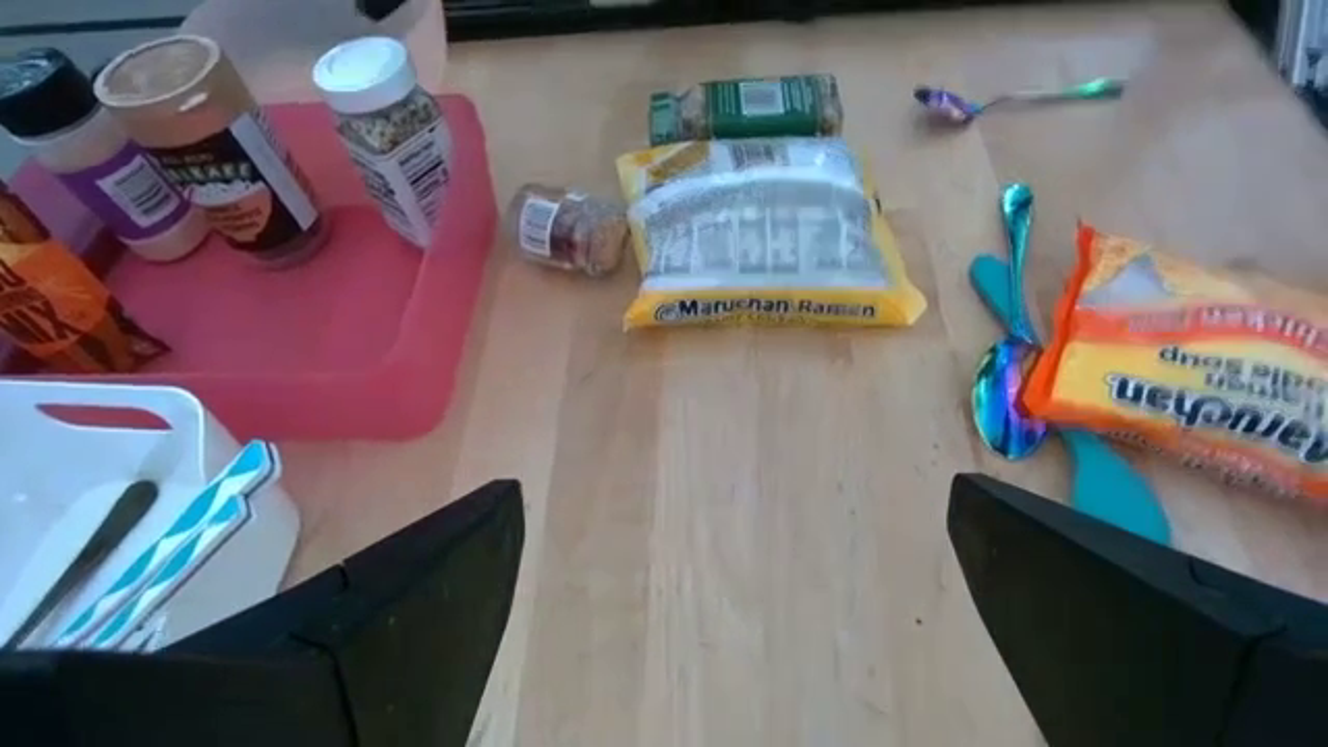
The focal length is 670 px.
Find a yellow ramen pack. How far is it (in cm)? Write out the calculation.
Position in the image: (762, 239)
Opposite edges: (632, 235), (892, 231)
Size in pixels = sqrt((892 - 632)**2 + (235 - 231)**2) = 260 px
Physical size ~ 13.2 cm
Depth = focal length * physical size / size in pixels = 670 * 13.2 / 260 = 34.0 cm
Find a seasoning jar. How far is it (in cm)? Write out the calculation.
Position in the image: (169, 86)
Opposite edges: (178, 186), (262, 112)
Size in pixels = sqrt((262 - 178)**2 + (186 - 112)**2) = 112 px
Physical size ~ 5.6 cm
Depth = focal length * physical size / size in pixels = 670 * 5.6 / 112 = 33.5 cm
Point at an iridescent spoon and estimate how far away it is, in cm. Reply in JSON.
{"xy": [947, 104], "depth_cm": 40.6}
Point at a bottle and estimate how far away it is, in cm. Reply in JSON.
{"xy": [57, 121], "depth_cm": 33.2}
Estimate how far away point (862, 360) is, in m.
0.325
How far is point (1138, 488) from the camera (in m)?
0.263
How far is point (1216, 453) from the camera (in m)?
0.259
